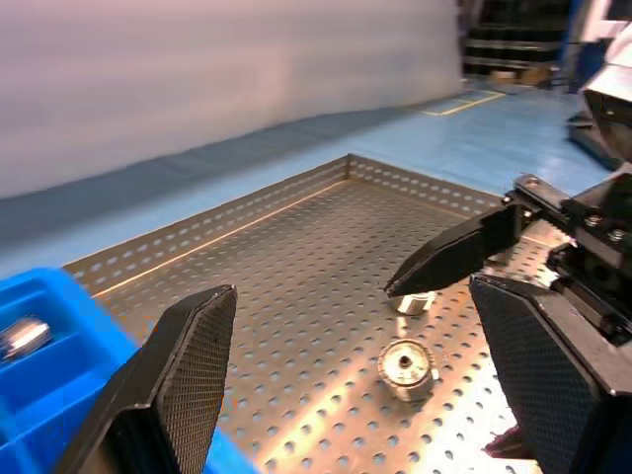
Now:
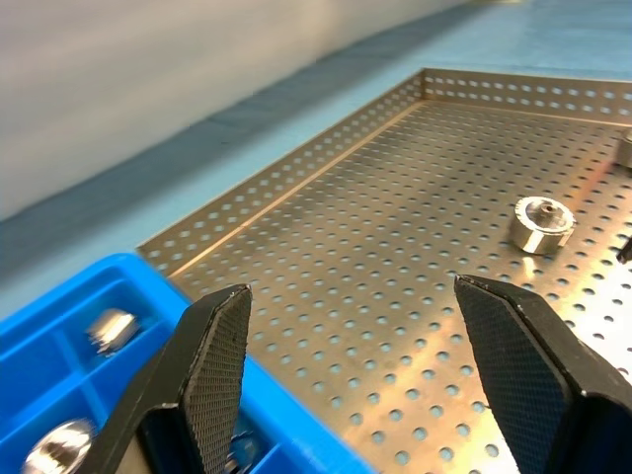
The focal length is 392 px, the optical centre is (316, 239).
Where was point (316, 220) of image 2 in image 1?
[236, 266]
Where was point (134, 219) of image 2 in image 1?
[62, 241]
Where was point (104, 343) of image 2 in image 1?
[13, 349]
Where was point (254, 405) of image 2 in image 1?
hidden
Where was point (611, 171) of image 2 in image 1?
hidden
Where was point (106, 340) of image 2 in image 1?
[15, 346]
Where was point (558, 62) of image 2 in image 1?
[456, 169]
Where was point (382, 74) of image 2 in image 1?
[318, 151]
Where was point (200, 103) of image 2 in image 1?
[149, 145]
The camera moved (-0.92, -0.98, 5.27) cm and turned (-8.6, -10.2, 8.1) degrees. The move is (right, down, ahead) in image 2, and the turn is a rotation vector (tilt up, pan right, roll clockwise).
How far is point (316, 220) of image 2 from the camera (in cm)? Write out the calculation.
Match in image 1: (236, 266)
Lens distortion: small
Without the rotation = (236, 266) rotated by (8.6, 10.2, -8.1) degrees = (307, 213)
Parallax in x = 307 − 316 = -9 px, too small to triangulate
Depth by eye ≈ 33.0 cm
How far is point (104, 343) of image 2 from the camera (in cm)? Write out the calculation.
Match in image 1: (13, 349)
Lens distortion: small
Without the rotation = (13, 349) rotated by (8.6, 10.2, -8.1) degrees = (131, 311)
Parallax in y = 311 − 343 = -32 px
Pixels from centre = 311 − 239 = 72 px
Depth = (focal length × move down − pixels from centre × move ahead) / parallax = (392 × (-0.98) − 72 × 5.27) / (-32) = (-384.16 − 379.44) / (-32) = -763.6 / (-32) = 23.9 cm
